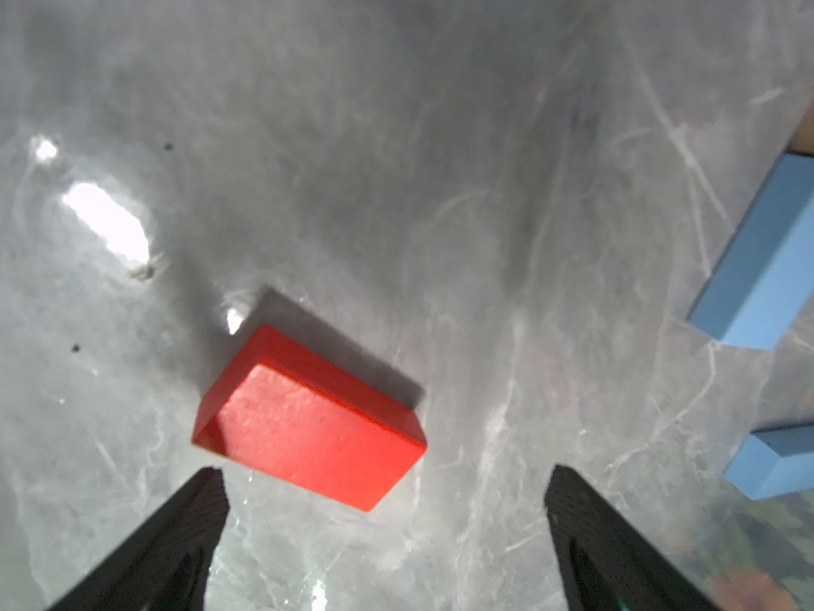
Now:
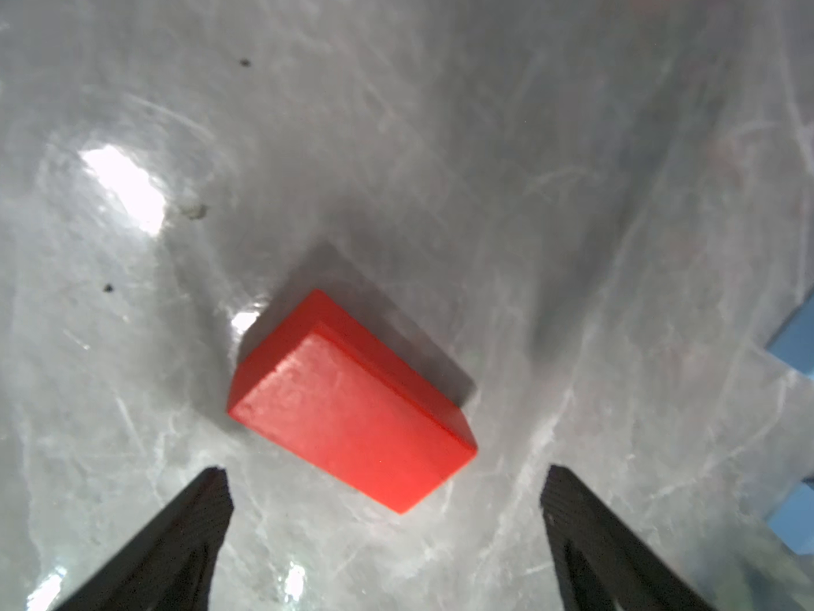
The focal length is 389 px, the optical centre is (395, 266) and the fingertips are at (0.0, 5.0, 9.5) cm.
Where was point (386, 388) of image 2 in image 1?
[332, 403]
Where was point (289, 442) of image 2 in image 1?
[252, 462]
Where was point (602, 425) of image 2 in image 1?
[549, 407]
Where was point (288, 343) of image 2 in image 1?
[240, 375]
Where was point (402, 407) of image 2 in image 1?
[350, 417]
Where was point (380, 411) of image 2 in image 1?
[331, 423]
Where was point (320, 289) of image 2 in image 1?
[266, 324]
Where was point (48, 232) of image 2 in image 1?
[15, 308]
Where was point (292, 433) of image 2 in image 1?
[254, 453]
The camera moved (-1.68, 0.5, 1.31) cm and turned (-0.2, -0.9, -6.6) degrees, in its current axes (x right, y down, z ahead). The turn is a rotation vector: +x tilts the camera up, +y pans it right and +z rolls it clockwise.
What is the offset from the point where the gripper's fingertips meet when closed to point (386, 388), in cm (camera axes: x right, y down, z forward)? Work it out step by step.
Same point in image 1: (332, 403)
Lens distortion: small
With the camera's turn undone = (332, 403) rotated by (0.2, 0.9, 6.6) degrees = (323, 393)
Disparity in x = 323 - 386 = -63 px
Pixels from centre = 323 - 395 = -72 px
Depth = (focal length * move right - pixels from centre * move ahead) / disparity = (389 * (-1.68) - (-72) * 1.31) / (-63) = (-653.52 - (-94.32)) / (-63) = -559.2 / (-63) = 8.9 cm
Right of the camera ≈ -0.2 cm
Down from the camera ≈ 2.6 cm
Offset = (right, down, depth) - fingertips = (-0.2, 2.6, 8.9) - (0.0, 5.0, 9.5) = (-0.2, -2.4, -0.6) cm
Would the fingertips close on that exact spot? no
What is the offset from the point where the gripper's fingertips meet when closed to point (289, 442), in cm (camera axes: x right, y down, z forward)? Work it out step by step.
Same point in image 1: (252, 462)
Lens distortion: small
With the camera's turn undone = (252, 462) rotated by (0.2, 0.9, 6.6) degrees = (238, 442)
Disparity in x = 238 - 289 = -51 px
Pixels from centre = 238 - 395 = -157 px
Depth = (focal length * move right - pixels from centre * move ahead) / disparity = (389 * (-1.68) - (-157) * 1.31) / (-51) = (-653.52 - (-205.67)) / (-51) = -447.85 / (-51) = 8.8 cm
Right of the camera ≈ -2.4 cm
Down from the camera ≈ 3.7 cm
Offset = (right, down, depth) - fingertips = (-2.4, 3.7, 8.8) - (0.0, 5.0, 9.5) = (-2.4, -1.3, -0.7) cm
Would the fingertips close on that exact spot? maybe
